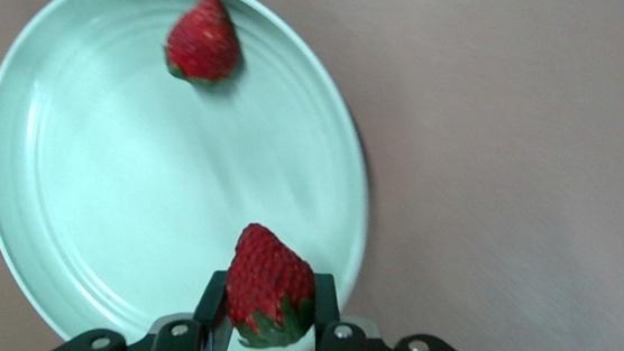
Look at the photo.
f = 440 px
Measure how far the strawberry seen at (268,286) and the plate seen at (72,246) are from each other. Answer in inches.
6.2 inches
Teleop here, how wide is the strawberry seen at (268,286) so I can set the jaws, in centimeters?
2.9 centimeters
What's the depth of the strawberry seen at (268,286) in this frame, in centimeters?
13.6 centimeters
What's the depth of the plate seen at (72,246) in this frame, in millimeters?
240 millimeters
